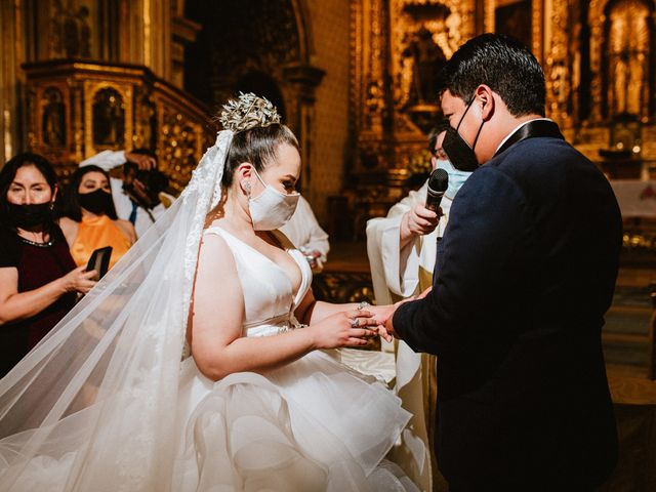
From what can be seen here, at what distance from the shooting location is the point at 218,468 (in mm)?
1929

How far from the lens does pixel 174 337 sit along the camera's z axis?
85.0 inches

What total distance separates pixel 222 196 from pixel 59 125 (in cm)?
530

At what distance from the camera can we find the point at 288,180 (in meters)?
2.37

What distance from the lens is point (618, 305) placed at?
21.6 ft

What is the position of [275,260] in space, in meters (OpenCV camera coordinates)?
(-0.19, 0.05, 2.46)

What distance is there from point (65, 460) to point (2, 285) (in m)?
1.07

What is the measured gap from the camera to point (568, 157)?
1.65 metres

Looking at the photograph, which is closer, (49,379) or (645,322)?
(49,379)

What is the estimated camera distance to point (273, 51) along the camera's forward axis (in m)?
13.0

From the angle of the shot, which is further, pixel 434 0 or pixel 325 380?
pixel 434 0

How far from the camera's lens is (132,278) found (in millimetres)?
2342

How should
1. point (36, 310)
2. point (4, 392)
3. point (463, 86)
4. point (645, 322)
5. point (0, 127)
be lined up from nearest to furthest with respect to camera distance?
1. point (463, 86)
2. point (4, 392)
3. point (36, 310)
4. point (645, 322)
5. point (0, 127)

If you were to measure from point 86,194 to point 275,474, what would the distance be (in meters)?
2.97

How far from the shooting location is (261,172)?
2.35 m

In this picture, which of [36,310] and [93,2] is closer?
[36,310]

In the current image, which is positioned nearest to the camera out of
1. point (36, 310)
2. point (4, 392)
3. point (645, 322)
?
point (4, 392)

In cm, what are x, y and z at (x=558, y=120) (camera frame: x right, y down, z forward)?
(404, -220, 1202)

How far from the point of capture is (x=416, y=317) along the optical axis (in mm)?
1748

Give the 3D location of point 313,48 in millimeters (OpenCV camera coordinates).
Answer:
(-271, -3599, 12492)

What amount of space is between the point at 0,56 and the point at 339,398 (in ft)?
22.4

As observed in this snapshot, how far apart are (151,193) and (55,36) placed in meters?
3.57

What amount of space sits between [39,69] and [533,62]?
6406 millimetres
